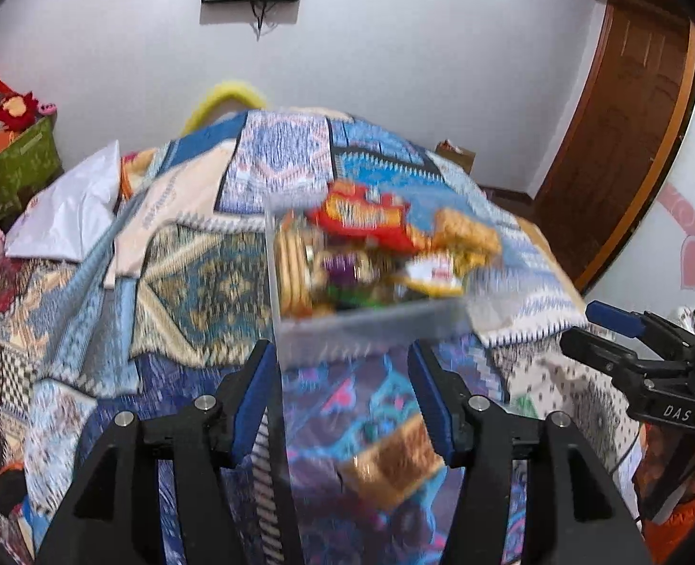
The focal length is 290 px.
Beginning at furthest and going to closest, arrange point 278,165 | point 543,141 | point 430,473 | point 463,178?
point 543,141 > point 463,178 > point 278,165 > point 430,473

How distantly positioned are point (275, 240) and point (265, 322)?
80 mm

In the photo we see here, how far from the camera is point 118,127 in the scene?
2.986ft

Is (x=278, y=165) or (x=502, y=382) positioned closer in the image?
(x=502, y=382)

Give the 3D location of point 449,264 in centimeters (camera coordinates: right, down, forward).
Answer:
(8.6, -1.5, 23.6)

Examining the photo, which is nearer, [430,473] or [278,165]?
[430,473]

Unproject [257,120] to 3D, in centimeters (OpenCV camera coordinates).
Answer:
(-17.2, -30.9, 47.9)

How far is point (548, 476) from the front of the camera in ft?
0.15

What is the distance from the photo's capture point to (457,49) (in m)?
1.04

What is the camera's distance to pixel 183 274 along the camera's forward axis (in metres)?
0.29

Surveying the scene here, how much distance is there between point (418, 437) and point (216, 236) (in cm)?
31.2

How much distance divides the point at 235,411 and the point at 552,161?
2.37 meters

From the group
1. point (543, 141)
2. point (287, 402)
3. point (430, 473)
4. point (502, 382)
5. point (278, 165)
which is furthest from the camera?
point (543, 141)

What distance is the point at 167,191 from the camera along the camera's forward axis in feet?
1.21

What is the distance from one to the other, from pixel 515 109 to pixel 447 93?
0.53 m

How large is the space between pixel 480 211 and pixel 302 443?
443 mm

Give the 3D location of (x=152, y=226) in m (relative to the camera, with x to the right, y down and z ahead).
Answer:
(-0.248, -0.070, 0.308)

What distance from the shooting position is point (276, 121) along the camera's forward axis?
1.549 feet

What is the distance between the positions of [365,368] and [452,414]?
0.563 ft

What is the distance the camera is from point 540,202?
71.56 inches

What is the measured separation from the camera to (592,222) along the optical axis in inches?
54.32

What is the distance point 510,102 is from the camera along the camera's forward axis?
1308 mm

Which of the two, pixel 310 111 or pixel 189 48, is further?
pixel 189 48
